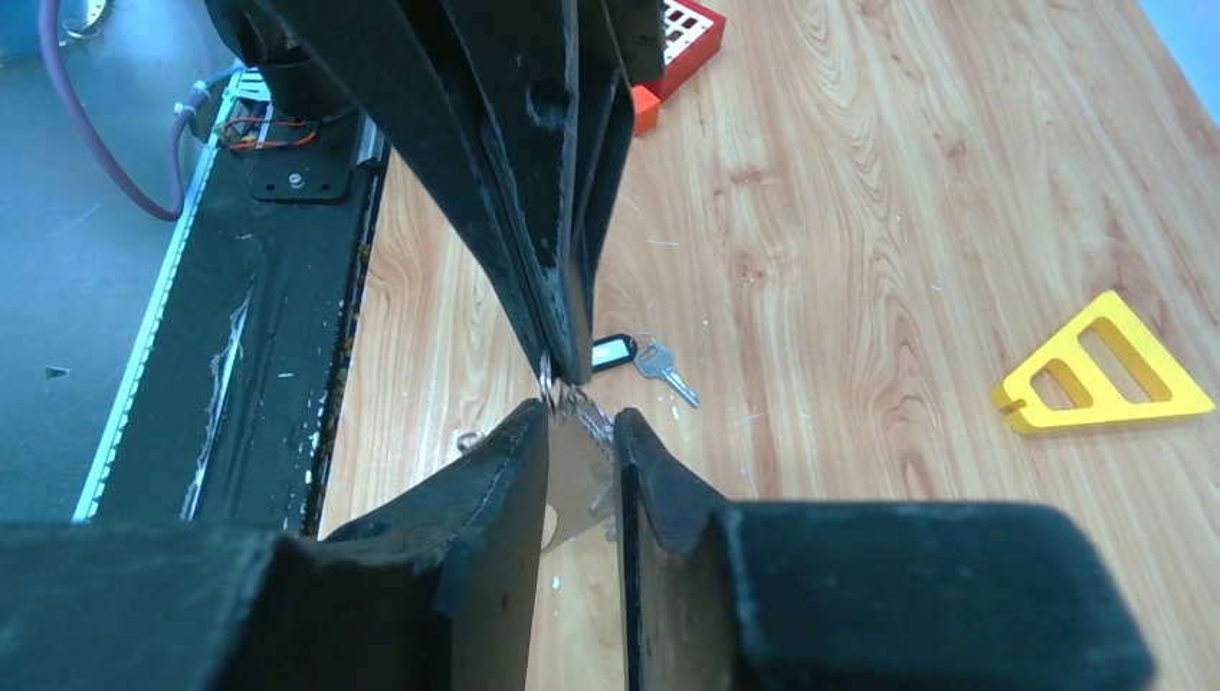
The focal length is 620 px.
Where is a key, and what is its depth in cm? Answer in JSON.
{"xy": [653, 359], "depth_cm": 41.1}
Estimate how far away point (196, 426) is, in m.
0.376
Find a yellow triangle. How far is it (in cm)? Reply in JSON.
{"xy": [1180, 399], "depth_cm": 39.6}
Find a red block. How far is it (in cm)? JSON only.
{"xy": [692, 51], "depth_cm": 51.6}
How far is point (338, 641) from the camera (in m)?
0.046
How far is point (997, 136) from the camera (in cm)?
52.1
